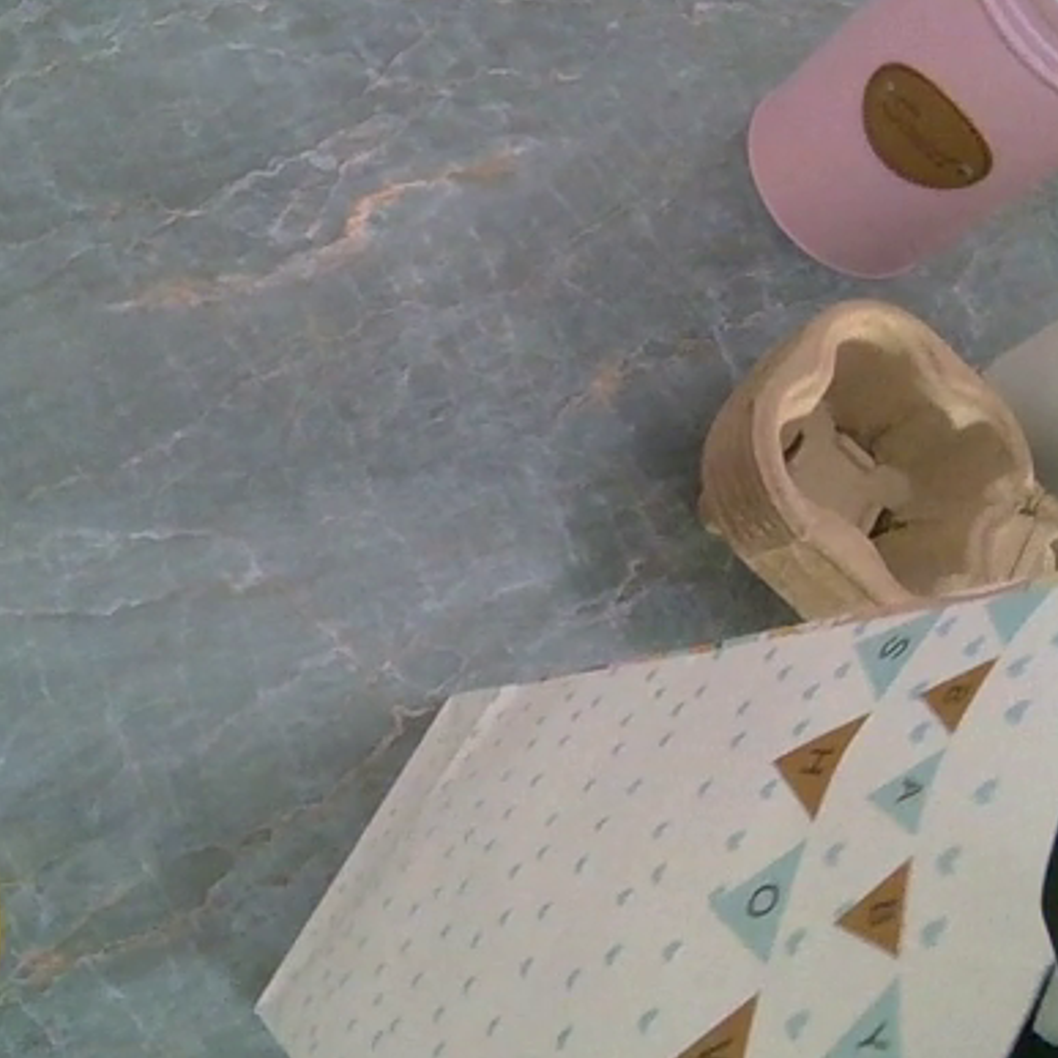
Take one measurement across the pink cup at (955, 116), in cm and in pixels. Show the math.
Real size ~ 9.6 cm
Opposite edges: (866, 4), (1017, 195)
Apparent size = sqrt((1017 - 866)**2 + (195 - 4)**2) = 243 px
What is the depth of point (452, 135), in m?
0.434
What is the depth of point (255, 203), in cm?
39.2
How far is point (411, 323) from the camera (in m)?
0.401
